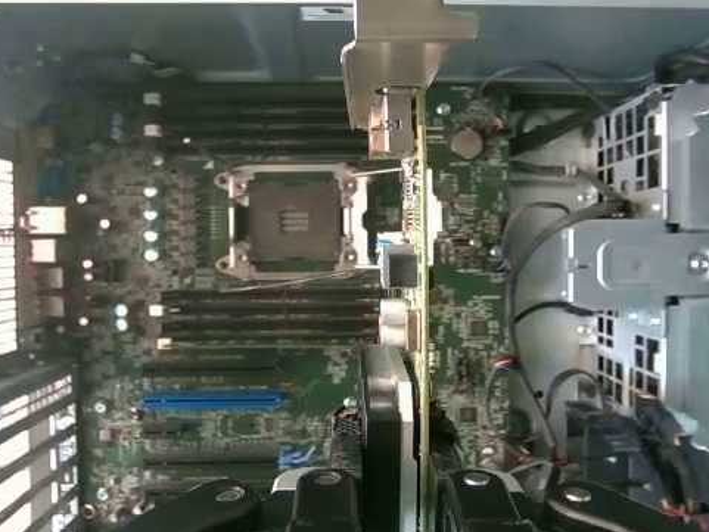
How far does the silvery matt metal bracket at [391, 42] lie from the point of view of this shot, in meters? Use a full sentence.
Along the camera's viewing axis, the silvery matt metal bracket at [391, 42] is 0.124 meters out.
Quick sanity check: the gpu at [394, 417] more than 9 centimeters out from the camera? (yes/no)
yes
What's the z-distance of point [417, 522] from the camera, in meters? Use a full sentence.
From the viewpoint of this photo, point [417, 522] is 0.128 meters away.
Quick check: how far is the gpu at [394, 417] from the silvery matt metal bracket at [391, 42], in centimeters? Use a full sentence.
The distance from the gpu at [394, 417] to the silvery matt metal bracket at [391, 42] is 8.2 centimeters.
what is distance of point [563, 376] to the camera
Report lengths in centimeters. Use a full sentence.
The distance between the lens and point [563, 376] is 37.0 centimeters.
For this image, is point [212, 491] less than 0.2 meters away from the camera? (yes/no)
yes
